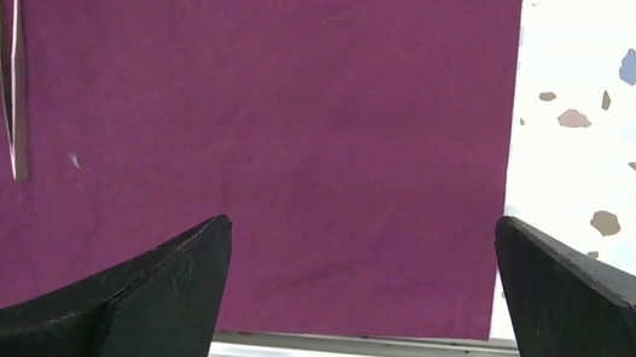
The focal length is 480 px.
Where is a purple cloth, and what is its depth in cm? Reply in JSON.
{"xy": [275, 52], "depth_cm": 28.5}
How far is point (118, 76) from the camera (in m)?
0.291
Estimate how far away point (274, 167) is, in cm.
30.2
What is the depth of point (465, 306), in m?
0.323
